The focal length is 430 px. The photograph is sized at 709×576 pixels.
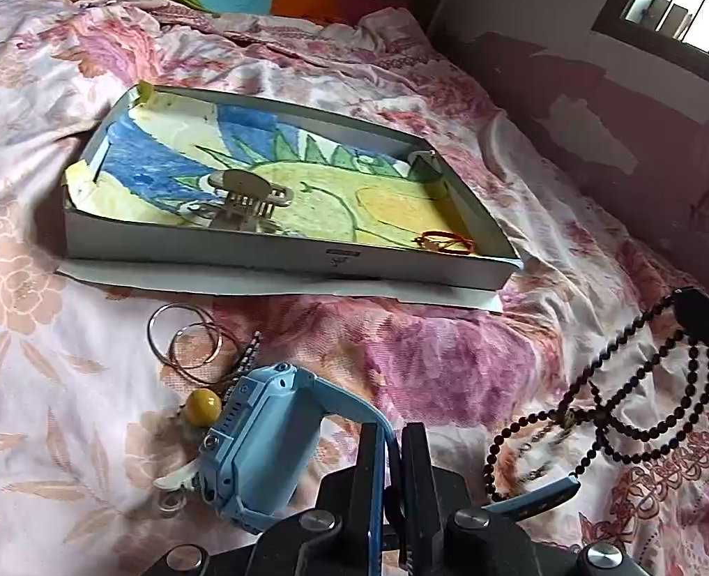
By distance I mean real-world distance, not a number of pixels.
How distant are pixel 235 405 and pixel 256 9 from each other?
1629mm

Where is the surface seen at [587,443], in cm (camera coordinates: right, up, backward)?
(17.2, -11.3, -27.0)

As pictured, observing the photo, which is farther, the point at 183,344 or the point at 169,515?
the point at 183,344

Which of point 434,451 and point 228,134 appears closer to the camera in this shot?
point 434,451

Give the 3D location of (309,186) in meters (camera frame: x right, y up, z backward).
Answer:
(-0.042, 0.093, -0.387)

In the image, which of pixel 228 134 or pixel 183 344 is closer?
pixel 183 344

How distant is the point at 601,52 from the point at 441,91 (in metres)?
0.518

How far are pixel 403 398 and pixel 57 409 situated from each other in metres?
0.189

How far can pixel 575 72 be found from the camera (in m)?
1.079

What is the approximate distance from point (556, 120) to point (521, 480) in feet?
4.052

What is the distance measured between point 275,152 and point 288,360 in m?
0.261

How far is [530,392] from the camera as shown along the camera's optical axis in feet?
0.914

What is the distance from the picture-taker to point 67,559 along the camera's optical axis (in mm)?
107

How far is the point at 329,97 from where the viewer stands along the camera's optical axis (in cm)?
76.0

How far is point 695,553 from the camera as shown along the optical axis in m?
0.200

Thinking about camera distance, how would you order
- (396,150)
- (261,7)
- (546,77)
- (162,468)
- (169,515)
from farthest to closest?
(261,7), (546,77), (396,150), (162,468), (169,515)

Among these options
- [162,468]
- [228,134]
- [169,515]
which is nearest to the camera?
[169,515]

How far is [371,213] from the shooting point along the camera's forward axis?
0.385 meters

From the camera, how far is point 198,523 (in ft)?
0.484

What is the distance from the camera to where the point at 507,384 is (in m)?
0.261

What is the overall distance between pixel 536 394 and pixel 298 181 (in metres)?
0.273

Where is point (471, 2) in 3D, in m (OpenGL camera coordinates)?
(0.471, 1.260, -1.520)

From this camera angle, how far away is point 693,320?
146 mm
